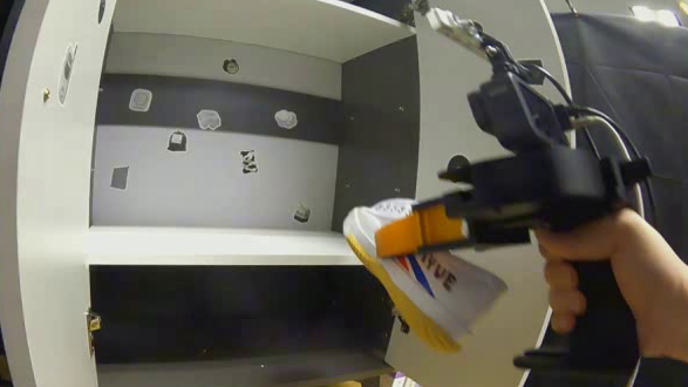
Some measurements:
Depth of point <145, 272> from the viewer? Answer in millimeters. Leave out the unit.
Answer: 555
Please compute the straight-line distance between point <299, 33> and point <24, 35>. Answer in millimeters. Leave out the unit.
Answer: 597
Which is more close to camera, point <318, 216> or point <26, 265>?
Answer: point <26, 265>
